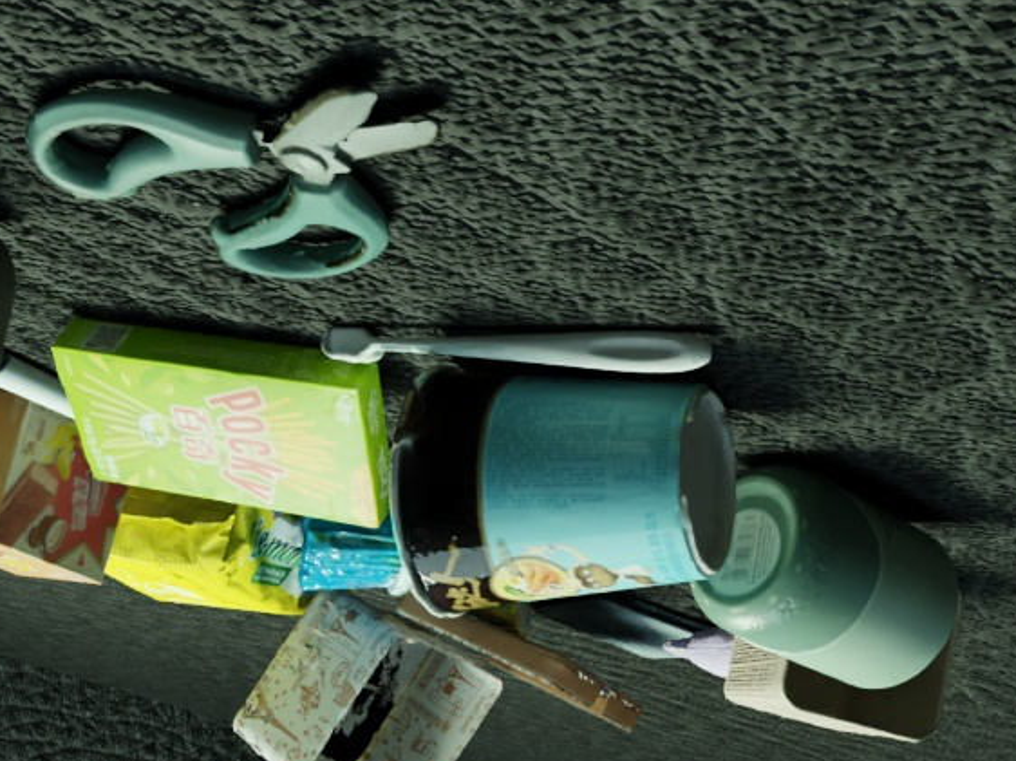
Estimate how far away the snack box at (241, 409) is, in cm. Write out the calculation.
Edge pixels: (58, 380), (388, 437)
Real span parallel to the image plane ≈ 15.8 cm
Span in the image = √((388 − 58)² + (437 − 380)²) = 335 px
Focal length ≈ 1660 px
Distance = focal length × real span ÷ span in the image = 1660 × 15.8 ÷ 335 = 78.3 cm
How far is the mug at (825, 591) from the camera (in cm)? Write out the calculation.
Edge pixels: (732, 535), (954, 630)
Real span parallel to the image plane ≈ 11.3 cm
Span in the image = √((954 − 732)² + (630 − 535)²) = 241 px
Distance = focal length × real span ÷ span in the image = 1660 × 11.3 ÷ 241 = 77.8 cm
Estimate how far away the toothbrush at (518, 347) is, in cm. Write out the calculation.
Edge pixels: (321, 347), (712, 354)
Real span parallel to the image plane ≈ 15.7 cm
Span in the image = √((712 − 321)² + (354 − 347)²) = 391 px
Distance = focal length × real span ÷ span in the image = 1660 × 15.7 ÷ 391 = 66.7 cm
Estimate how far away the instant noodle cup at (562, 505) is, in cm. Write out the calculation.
Edge pixels: (390, 489), (735, 489)
Real span parallel to the image plane ≈ 14.3 cm
Span in the image = 735 − 390 = 345 px
Distance = focal length × real span ÷ span in the image = 1660 × 14.3 ÷ 345 = 68.8 cm
